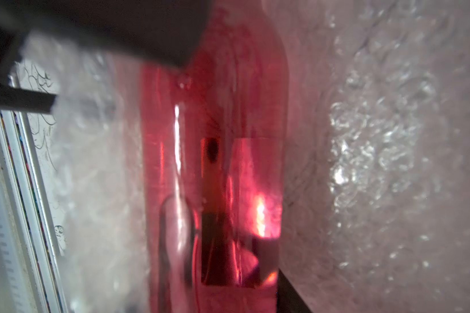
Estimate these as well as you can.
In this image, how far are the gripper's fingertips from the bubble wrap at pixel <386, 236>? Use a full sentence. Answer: The gap between the jaw tips and the bubble wrap at pixel <386, 236> is about 77 millimetres.
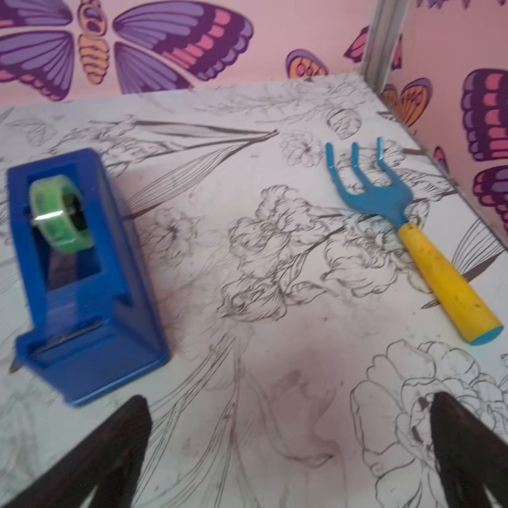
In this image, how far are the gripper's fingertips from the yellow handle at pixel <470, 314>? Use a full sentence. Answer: The gap between the jaw tips and the yellow handle at pixel <470, 314> is about 164 millimetres.
